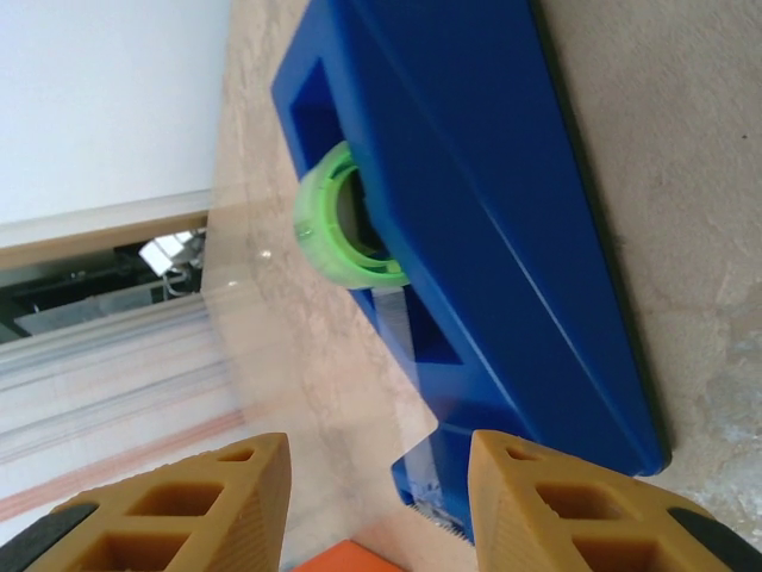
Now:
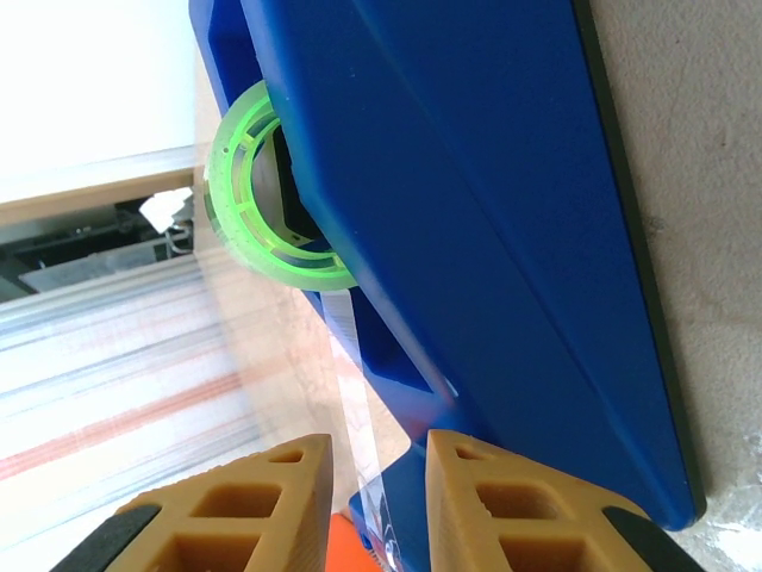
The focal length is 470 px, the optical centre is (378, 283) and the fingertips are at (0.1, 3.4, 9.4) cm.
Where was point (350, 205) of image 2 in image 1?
[410, 223]
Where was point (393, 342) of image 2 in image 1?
[435, 328]
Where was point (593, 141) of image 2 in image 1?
[572, 182]
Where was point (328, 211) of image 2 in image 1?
[394, 227]
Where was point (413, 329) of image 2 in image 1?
[457, 313]
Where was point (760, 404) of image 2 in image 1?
[701, 369]
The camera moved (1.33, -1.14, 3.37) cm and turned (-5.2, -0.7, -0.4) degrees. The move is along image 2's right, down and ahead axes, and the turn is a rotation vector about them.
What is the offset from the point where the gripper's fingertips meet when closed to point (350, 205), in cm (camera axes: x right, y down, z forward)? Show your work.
In image 1: (410, 223)
Lens distortion: small
Without the rotation = (410, 223) rotated by (5.2, 0.7, 0.4) degrees = (417, 179)
Parallax in x = 417 − 350 = 67 px
Pixels from centre = 417 − 378 = 39 px
Depth = (focal length × move right − pixels from centre × move ahead) ÷ parallax = (470 × 1.33 − 39 × 3.37) ÷ 67 = (625.1 − 131.43) ÷ 67 = 493.67 ÷ 67 = 7.4 cm
Right of the camera = (x − centre x) × depth ÷ focal length = (350 − 378) × 7.4 ÷ 470 = -0.4 cm
Down from the camera = (y − centre y) × depth ÷ focal length = (205 − 283) × 7.4 ÷ 470 = -1.2 cm
From the fingertips = (right, down, depth) − fingertips = (-0.4, -1.2, 7.4) − (0.1, 3.4, 9.4) = (-0.5, -4.6, -2.0) cm
Between the fingers? no
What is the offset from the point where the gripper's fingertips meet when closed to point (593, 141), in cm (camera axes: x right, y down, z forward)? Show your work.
In image 1: (572, 182)
Lens distortion: small
Without the rotation = (572, 182) rotated by (5.2, 0.7, 0.4) degrees = (584, 137)
Parallax in x = 584 − 593 = -9 px, too small to triangulate
Depth by eye ≈ 9.1 cm
Right of the camera = (x − centre x) × depth ÷ focal length = (593 − 378) × 9.1 ÷ 470 = 4.2 cm
Down from the camera = (y − centre y) × depth ÷ focal length = (141 − 283) × 9.1 ÷ 470 = -2.7 cm
From the fingertips = (right, down, depth) − fingertips = (4.2, -2.7, 9.1) − (0.1, 3.4, 9.4) = (4.1, -6.1, -0.3) cm
Between the fingers? no
